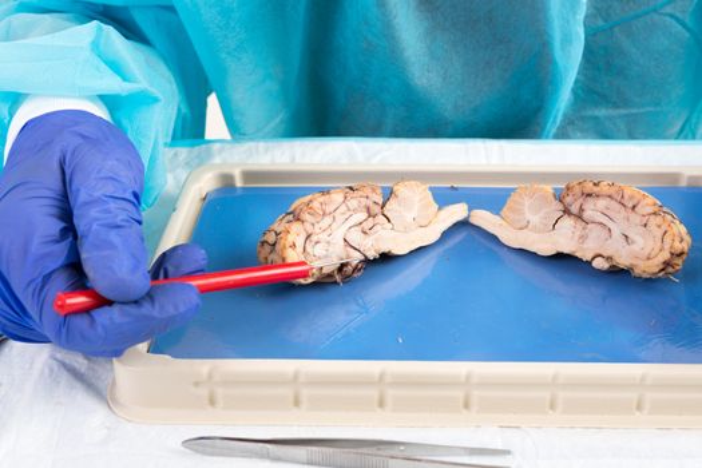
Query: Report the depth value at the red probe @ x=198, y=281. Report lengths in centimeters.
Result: 52.8 centimeters
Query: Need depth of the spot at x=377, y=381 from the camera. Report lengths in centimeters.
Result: 51.5 centimeters
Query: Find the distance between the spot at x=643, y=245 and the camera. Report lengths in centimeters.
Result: 59.6 centimeters
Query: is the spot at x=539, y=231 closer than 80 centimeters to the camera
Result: yes
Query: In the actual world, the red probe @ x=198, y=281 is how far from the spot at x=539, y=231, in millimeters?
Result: 191 millimeters
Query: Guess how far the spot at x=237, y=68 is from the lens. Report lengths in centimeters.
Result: 70.1 centimeters
